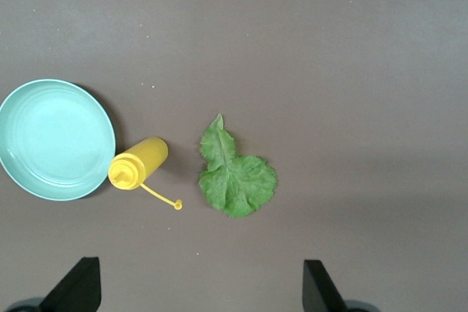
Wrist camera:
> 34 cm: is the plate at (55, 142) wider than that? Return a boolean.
False
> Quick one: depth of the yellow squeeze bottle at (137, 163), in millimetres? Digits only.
429
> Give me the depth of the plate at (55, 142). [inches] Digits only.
22.4
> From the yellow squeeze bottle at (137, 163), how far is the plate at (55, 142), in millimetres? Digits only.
224
